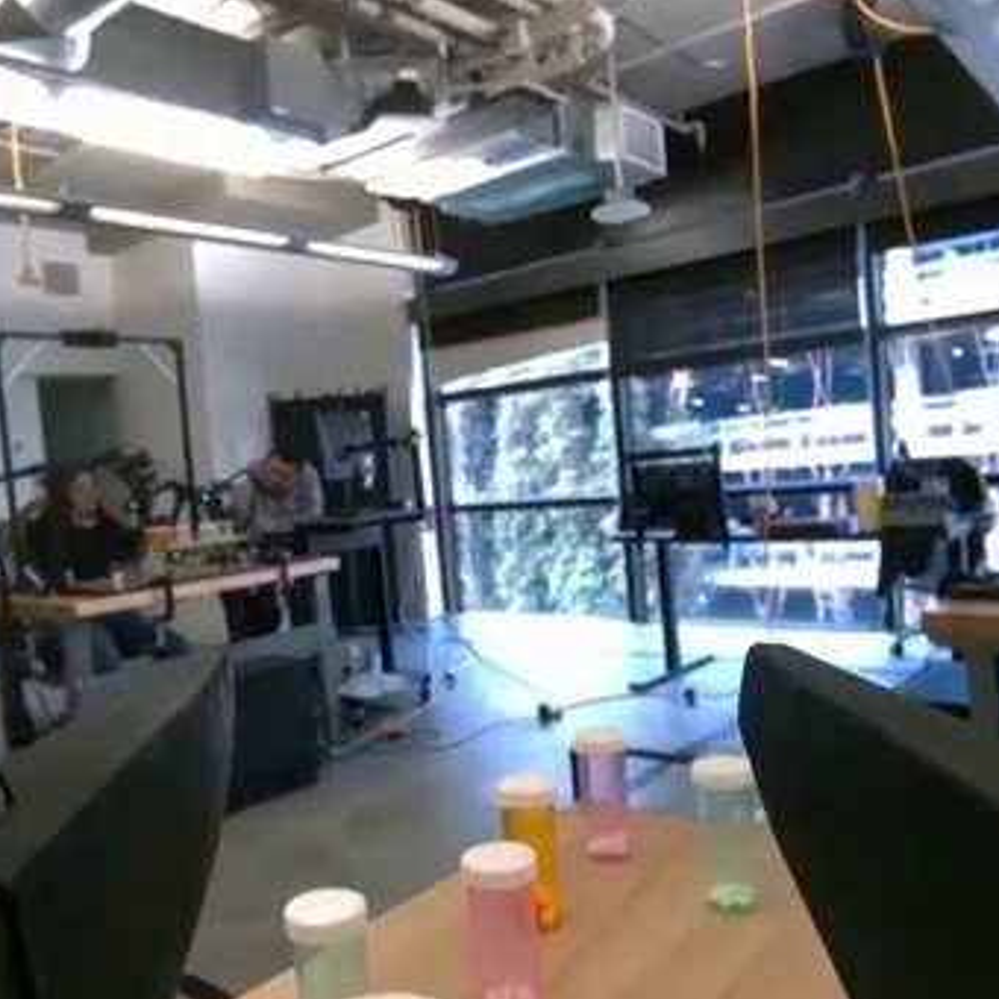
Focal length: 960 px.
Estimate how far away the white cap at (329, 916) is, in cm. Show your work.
Physical size ≈ 2.6 cm
Endpoints: (286, 916), (365, 916)
Apparent size = 365 - 286 = 79 px
Depth = focal length · physical size / apparent size = 960 · 2.6 / 79 = 31.6 cm
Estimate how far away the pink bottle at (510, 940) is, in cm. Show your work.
Physical size ≈ 2.6 cm
Endpoints: (467, 944), (540, 938)
Apparent size = √((540 - 467)² + (944 - 938)²) = 73 px
Depth = focal length · physical size / apparent size = 960 · 2.6 / 73 = 34.2 cm
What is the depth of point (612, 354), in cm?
490.0
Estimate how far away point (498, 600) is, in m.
5.32
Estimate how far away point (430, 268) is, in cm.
527.2
